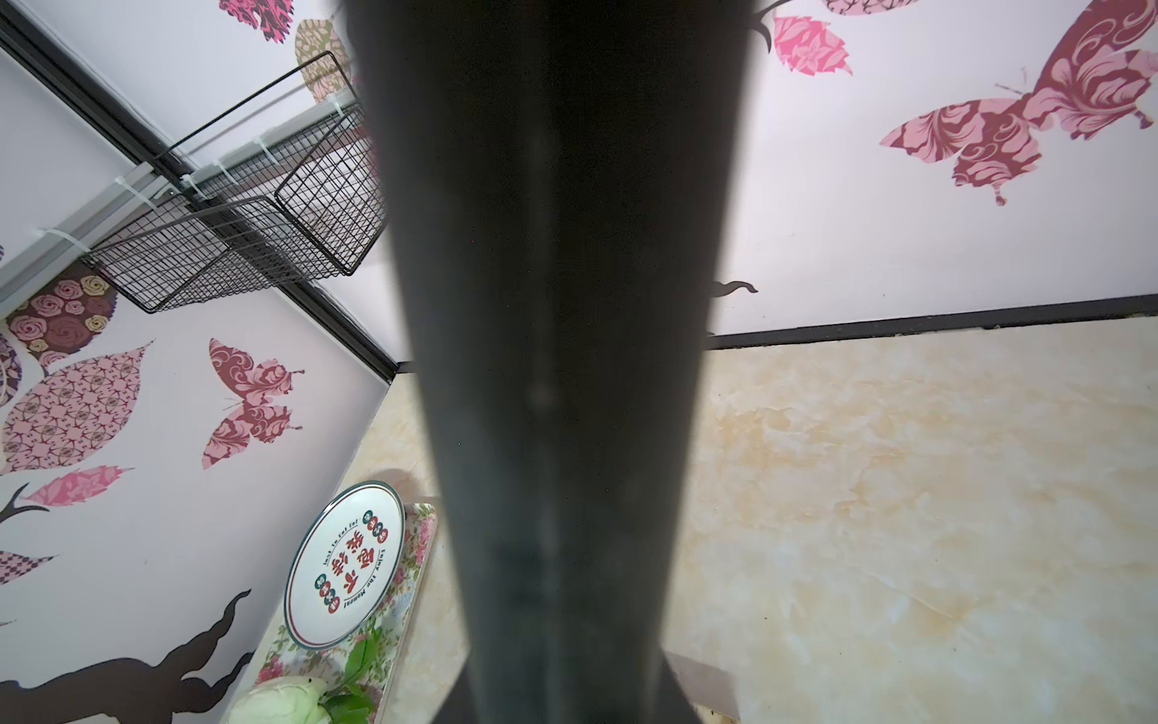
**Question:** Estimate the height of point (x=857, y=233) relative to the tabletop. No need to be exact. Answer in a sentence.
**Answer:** Its height is 105 millimetres.

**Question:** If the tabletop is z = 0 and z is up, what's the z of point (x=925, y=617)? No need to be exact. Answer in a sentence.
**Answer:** Its height is 0 millimetres.

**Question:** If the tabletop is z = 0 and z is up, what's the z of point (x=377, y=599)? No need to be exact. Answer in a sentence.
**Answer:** Its height is 26 millimetres.

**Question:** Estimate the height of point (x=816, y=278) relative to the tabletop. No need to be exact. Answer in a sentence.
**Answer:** It's 51 millimetres up.

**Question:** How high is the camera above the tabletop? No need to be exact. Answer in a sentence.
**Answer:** It's 471 millimetres up.

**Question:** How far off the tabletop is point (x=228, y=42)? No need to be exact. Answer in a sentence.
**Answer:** It's 498 millimetres up.

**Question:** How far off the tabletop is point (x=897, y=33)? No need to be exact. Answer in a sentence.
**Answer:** It's 287 millimetres up.

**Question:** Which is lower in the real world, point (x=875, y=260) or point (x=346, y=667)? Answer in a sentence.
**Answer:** It's point (x=346, y=667).

